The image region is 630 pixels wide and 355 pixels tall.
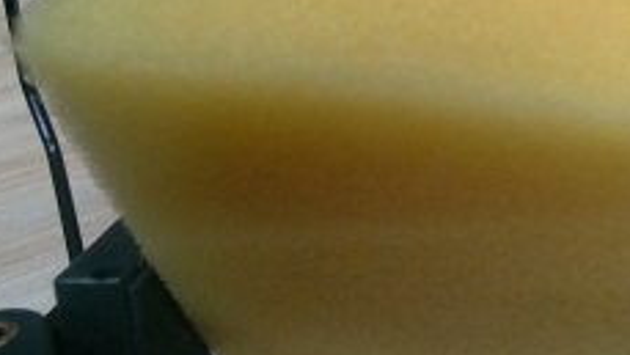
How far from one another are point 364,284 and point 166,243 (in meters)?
0.02

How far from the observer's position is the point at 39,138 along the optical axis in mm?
211

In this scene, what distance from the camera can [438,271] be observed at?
0.05 meters

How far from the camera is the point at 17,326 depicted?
0.07 meters

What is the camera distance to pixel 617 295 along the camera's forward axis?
0.156 ft

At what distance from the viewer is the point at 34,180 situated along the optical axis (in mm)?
202

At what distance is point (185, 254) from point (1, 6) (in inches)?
9.12

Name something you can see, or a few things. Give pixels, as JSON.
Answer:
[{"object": "sponge", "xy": [521, 138]}]

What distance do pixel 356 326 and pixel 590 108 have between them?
3.8cm

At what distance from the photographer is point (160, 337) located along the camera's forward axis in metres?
0.07

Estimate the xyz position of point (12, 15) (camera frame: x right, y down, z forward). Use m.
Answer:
(-0.113, -0.062, 0.240)

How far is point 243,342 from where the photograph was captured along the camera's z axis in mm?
71

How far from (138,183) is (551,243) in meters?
0.03

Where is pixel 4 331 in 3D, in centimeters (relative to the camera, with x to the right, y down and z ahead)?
(-3.3, 1.7, 6.9)

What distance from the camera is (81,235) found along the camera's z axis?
19.0cm
